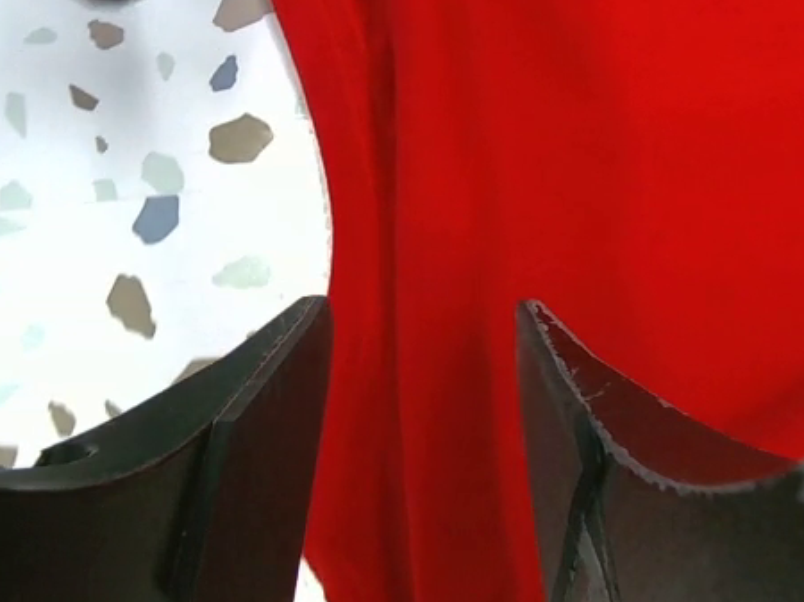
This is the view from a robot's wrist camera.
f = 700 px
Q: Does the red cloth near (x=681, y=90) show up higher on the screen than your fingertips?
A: yes
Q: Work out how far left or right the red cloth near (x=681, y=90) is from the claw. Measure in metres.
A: right by 0.070 m
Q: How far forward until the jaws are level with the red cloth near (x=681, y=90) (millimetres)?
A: 69 mm
